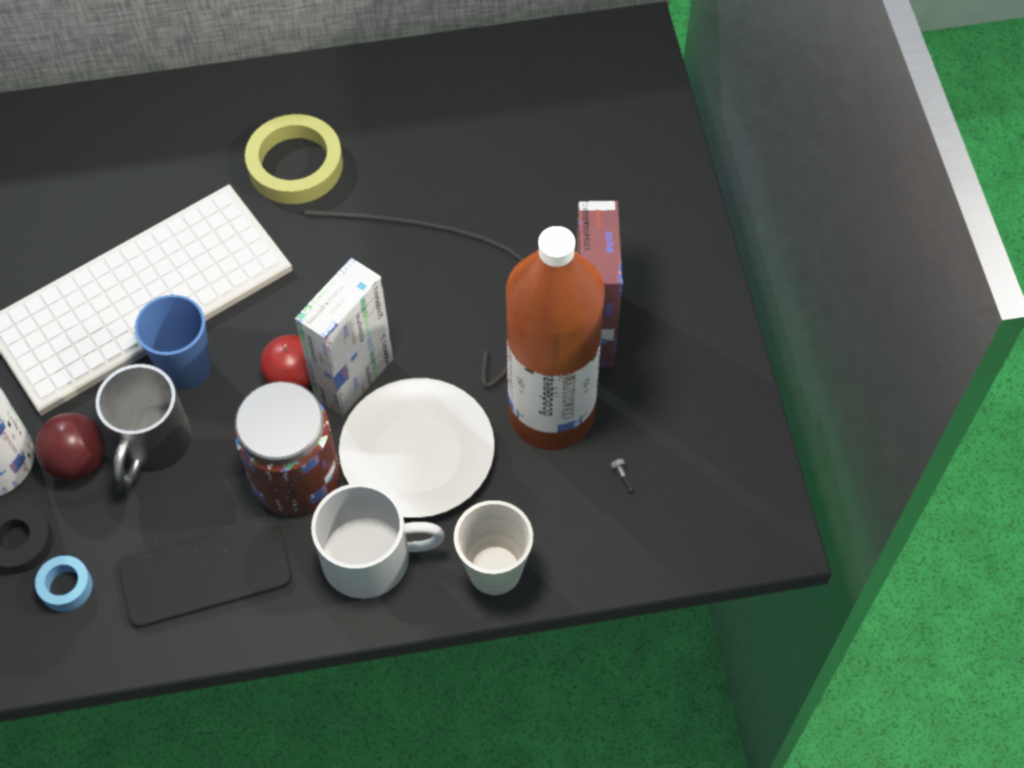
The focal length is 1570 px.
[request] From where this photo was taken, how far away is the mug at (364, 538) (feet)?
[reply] roughly 5.0ft
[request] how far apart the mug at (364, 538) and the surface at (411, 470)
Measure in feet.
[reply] roughly 0.3ft
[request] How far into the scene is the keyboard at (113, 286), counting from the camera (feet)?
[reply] roughly 5.4ft
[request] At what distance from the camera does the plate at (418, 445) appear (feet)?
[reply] roughly 5.2ft
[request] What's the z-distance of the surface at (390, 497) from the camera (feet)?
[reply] roughly 4.8ft
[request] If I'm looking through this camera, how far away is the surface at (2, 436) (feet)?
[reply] roughly 4.9ft
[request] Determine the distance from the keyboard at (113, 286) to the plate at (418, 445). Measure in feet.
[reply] roughly 1.2ft
